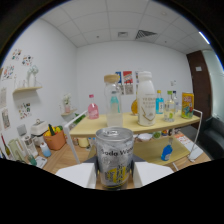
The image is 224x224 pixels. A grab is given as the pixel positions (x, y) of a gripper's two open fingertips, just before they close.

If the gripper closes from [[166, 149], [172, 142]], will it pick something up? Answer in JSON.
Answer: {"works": true}

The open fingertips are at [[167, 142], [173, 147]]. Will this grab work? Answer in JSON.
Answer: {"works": true}

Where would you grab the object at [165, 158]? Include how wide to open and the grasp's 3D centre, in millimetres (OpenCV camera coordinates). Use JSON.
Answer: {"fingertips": [[164, 144], [174, 146]], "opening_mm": 44, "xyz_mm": [213, 123, 255]}

